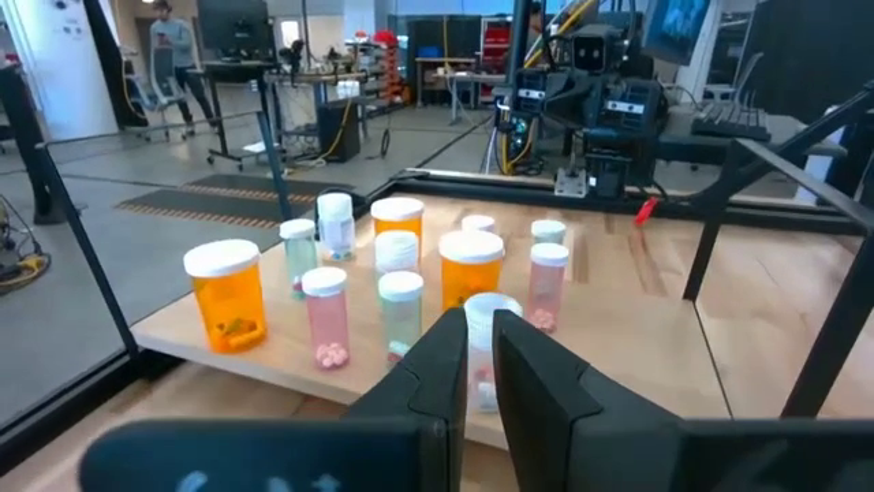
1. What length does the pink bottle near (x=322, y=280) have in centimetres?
close to 7.1 cm
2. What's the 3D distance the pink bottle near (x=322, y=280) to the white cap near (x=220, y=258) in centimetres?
Somewhere around 7.4 cm.
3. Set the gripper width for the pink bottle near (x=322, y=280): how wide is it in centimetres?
About 2.5 cm, judging by the image.
